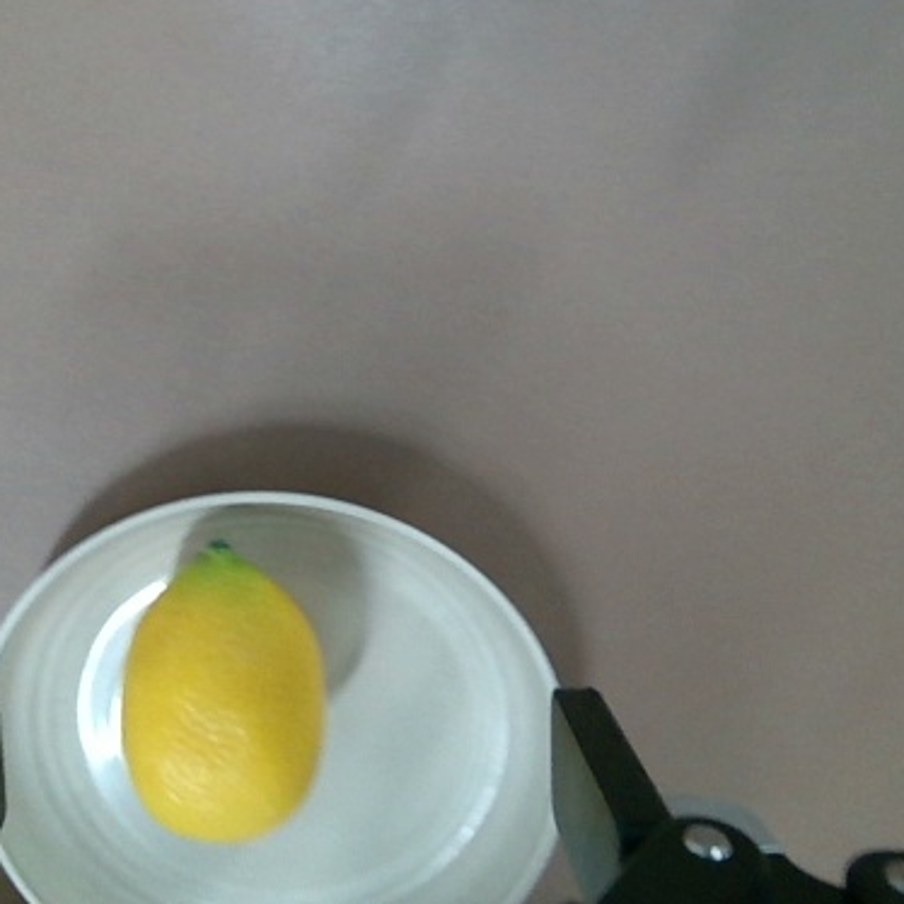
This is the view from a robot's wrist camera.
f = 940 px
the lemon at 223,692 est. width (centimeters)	6.0
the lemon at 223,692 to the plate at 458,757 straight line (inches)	4.0
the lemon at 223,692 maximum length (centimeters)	8.5
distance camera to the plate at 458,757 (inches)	12.6
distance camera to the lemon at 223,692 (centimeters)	26.5
